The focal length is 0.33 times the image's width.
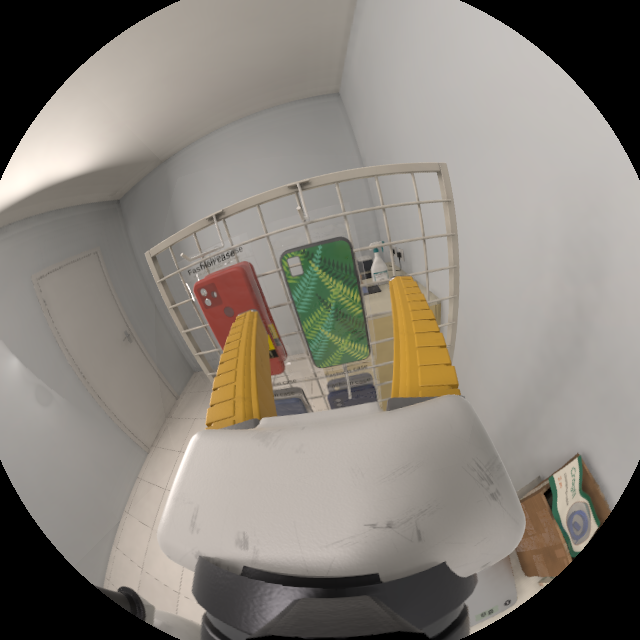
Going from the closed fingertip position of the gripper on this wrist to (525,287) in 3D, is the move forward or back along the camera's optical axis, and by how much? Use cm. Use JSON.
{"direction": "forward", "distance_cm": 19.4}

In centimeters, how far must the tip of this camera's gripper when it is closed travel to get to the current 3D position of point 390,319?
87.8

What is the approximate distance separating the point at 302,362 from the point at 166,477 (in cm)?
186.9

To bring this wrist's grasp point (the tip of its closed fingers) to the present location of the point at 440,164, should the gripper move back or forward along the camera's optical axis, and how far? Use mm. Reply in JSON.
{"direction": "forward", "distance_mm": 32}

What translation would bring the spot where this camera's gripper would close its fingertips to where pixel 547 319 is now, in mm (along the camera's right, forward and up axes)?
(551, 128, -8)

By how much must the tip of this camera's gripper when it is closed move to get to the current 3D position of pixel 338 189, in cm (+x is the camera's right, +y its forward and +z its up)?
(1.9, 6.1, 15.5)

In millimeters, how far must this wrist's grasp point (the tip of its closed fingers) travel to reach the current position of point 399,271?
1409

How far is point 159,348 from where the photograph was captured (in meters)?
2.037

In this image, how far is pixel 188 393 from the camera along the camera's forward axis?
7.152 ft

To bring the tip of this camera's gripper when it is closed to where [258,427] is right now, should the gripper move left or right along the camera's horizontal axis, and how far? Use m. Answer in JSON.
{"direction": "left", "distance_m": 0.022}

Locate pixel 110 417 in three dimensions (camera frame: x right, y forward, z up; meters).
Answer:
(-1.936, 1.091, -0.901)

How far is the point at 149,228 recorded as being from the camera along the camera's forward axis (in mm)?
1653

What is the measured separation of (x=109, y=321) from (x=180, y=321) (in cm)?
214.6

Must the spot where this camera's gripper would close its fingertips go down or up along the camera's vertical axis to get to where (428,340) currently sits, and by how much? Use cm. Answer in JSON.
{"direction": "down", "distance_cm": 1.8}

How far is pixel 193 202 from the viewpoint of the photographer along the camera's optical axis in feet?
5.198

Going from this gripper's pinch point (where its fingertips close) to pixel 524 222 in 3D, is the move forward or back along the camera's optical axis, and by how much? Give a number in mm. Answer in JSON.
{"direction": "forward", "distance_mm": 131}

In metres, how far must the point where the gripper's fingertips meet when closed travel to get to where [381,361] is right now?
1.017

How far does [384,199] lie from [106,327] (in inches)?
108.80

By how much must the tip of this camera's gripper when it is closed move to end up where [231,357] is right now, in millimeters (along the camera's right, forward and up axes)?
(-52, -62, -30)

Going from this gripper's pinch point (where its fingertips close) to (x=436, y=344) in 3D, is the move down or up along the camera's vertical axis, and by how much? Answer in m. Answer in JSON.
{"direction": "down", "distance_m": 0.019}
